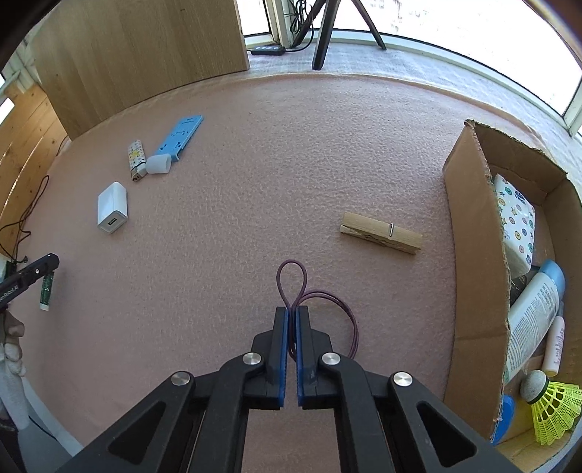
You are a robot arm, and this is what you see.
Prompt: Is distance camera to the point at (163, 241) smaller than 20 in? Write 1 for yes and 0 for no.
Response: 1

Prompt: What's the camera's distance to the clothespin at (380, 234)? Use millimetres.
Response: The clothespin at (380, 234) sits 148 mm from the camera.

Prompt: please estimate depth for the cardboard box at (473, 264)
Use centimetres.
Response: The cardboard box at (473, 264) has a depth from the camera of 11.3 cm.

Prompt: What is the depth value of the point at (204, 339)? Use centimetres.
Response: In camera coordinates, the point at (204, 339) has a depth of 14.3 cm.

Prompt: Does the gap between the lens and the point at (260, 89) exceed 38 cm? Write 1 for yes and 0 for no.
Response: 0

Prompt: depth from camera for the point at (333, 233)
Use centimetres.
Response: Measured from the camera, the point at (333, 233) is 16.5 cm away.

